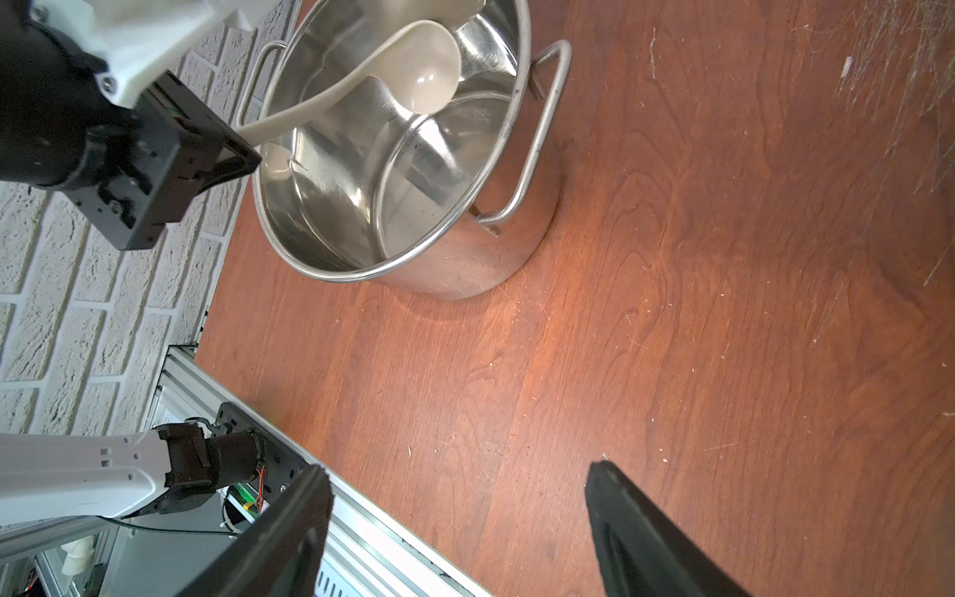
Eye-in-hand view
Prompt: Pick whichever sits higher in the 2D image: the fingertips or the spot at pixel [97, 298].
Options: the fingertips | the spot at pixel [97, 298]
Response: the spot at pixel [97, 298]

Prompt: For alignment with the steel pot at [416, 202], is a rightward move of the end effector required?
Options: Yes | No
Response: No

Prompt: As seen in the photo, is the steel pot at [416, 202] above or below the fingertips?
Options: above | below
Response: above

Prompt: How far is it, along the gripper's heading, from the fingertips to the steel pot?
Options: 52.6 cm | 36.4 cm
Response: 36.4 cm

